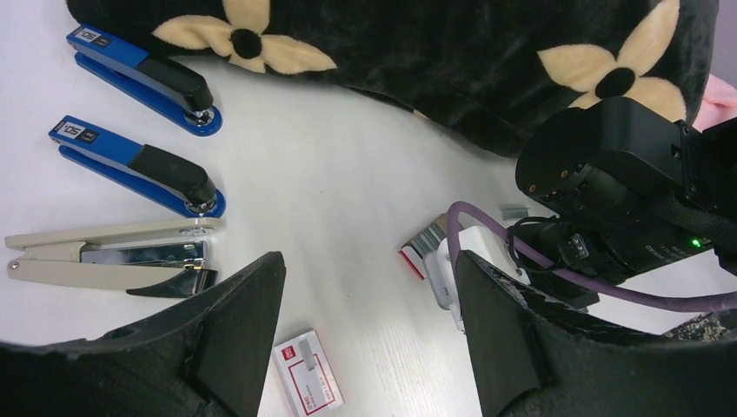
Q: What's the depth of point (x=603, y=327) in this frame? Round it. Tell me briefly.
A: 8cm from the camera.
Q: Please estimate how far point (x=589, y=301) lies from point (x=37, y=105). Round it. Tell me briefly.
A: Around 52cm, point to point.
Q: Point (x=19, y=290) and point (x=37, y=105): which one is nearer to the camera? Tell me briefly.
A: I'd say point (x=19, y=290).
